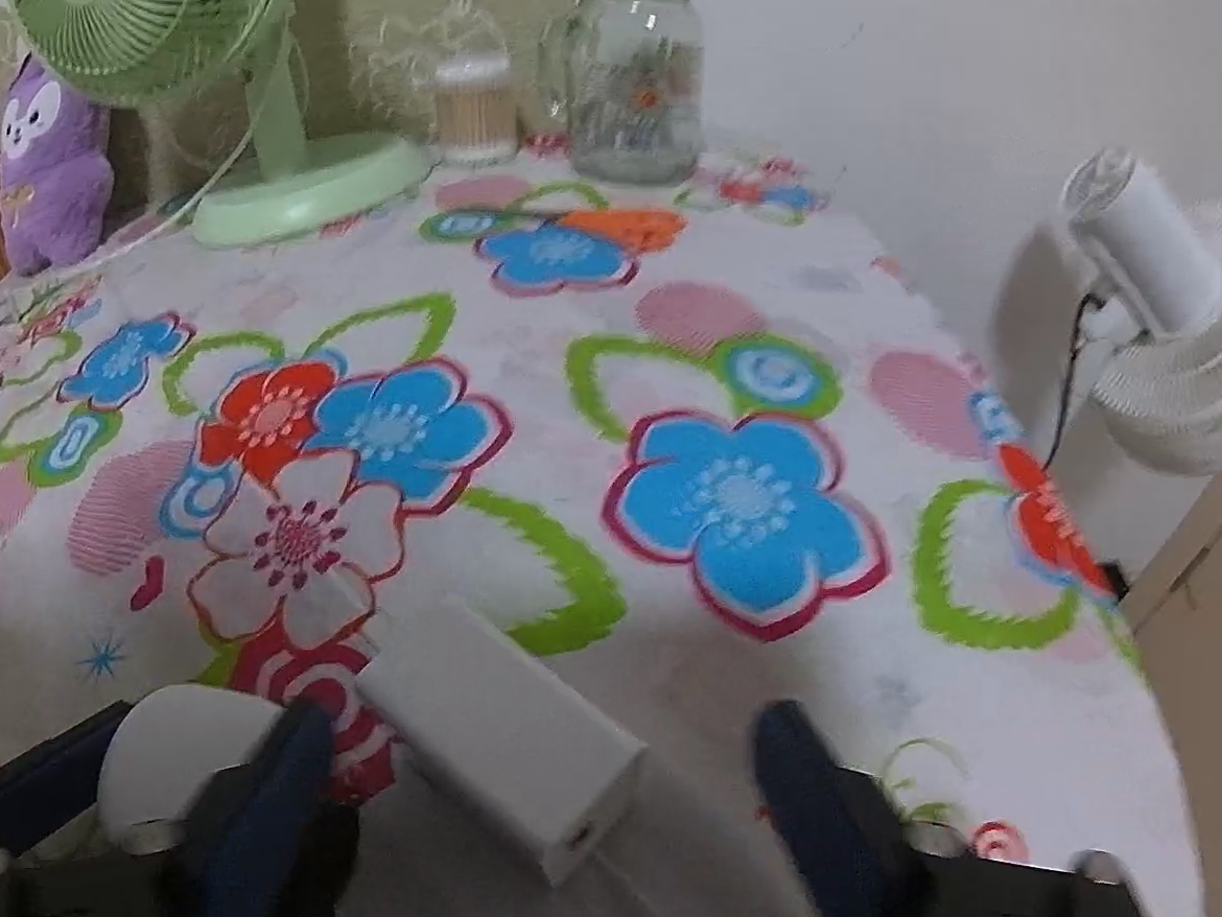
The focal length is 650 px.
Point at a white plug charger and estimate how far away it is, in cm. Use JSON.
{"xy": [517, 762], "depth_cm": 9.6}
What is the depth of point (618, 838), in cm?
12.0
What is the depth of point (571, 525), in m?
0.17
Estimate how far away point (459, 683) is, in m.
0.10
